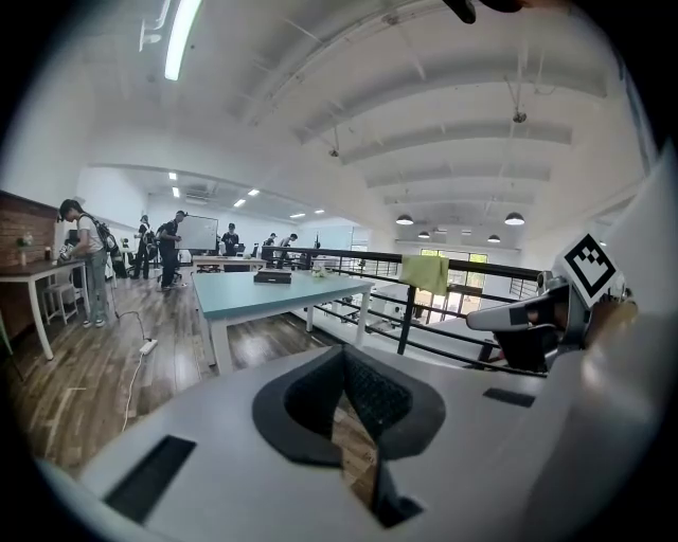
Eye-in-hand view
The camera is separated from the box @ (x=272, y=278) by 0.94 m.
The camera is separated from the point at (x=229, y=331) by 1.52 m.
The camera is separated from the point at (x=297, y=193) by 3.36 m.
